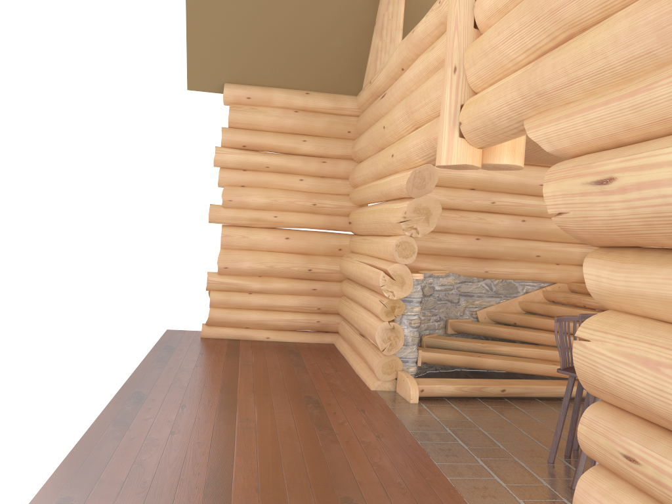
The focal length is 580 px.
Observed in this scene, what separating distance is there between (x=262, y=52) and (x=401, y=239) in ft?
14.7

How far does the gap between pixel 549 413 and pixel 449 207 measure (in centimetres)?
326

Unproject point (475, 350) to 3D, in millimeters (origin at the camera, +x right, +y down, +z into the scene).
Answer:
(1945, 1378, 8118)

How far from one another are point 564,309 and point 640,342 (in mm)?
6193

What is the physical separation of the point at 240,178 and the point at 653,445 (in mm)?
8356

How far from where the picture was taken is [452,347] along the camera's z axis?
817cm

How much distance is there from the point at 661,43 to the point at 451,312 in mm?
6454

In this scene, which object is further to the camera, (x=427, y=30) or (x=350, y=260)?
(x=350, y=260)

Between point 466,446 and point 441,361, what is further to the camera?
point 441,361

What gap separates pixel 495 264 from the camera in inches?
348

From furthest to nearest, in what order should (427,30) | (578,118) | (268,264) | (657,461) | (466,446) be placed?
(268,264)
(427,30)
(466,446)
(578,118)
(657,461)

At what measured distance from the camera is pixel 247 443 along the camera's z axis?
522 centimetres

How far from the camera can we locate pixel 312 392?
7041 mm

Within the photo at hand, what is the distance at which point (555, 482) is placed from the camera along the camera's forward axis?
483 cm

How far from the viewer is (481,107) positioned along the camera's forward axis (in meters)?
4.47

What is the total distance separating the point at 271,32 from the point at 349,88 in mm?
1644

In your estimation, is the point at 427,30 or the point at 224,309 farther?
the point at 224,309

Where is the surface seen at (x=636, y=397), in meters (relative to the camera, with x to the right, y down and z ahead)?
(1.29, 0.62, 2.50)

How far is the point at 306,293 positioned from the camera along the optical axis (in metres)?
10.3

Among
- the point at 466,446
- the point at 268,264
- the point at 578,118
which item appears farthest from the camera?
the point at 268,264

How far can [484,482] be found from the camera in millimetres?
4721

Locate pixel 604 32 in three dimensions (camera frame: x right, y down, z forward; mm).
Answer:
(1358, -1109, 2941)

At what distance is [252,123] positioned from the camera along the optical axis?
391 inches
